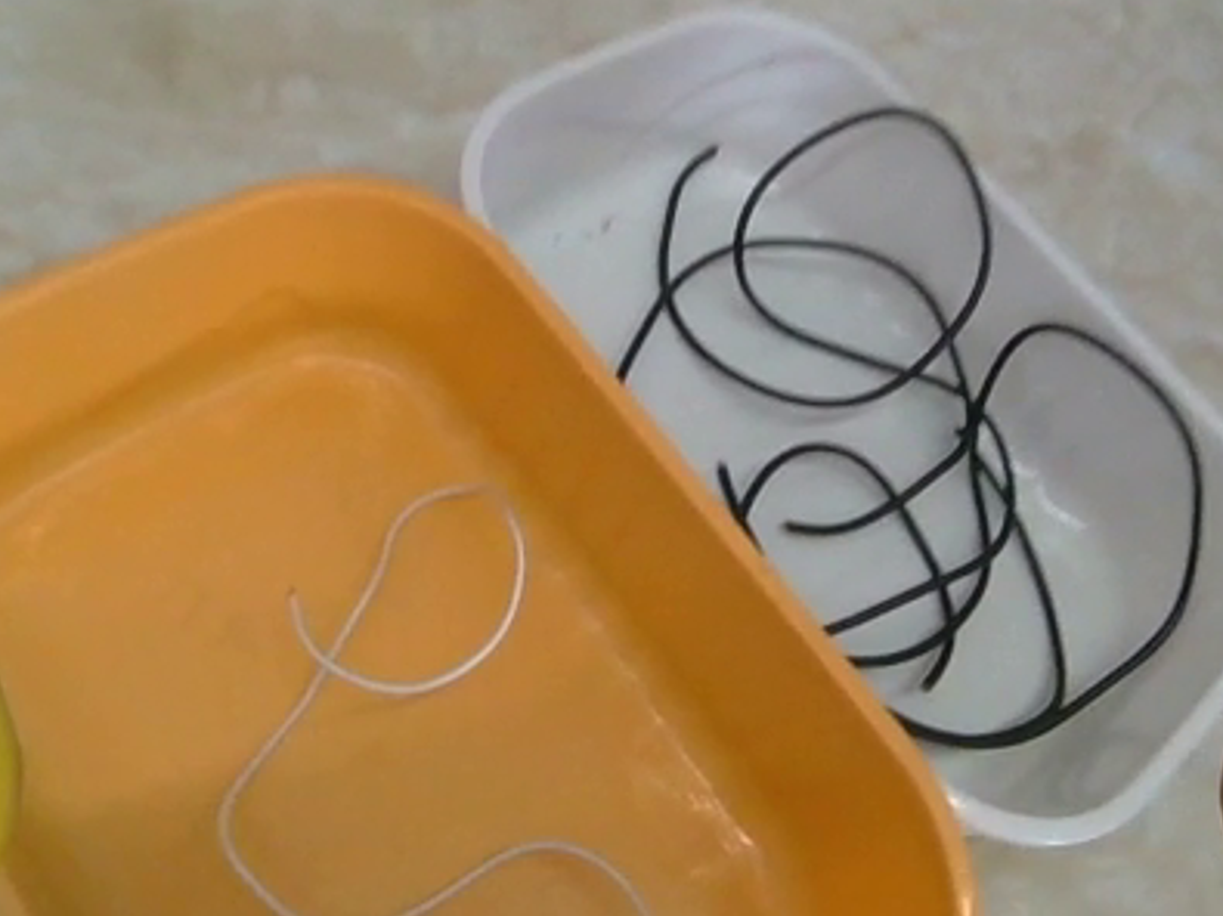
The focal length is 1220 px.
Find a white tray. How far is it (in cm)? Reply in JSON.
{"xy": [1159, 468], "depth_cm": 36.8}
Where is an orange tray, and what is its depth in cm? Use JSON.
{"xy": [664, 468], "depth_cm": 28.7}
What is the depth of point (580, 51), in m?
0.458
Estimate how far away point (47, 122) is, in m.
0.370
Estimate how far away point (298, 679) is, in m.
0.298
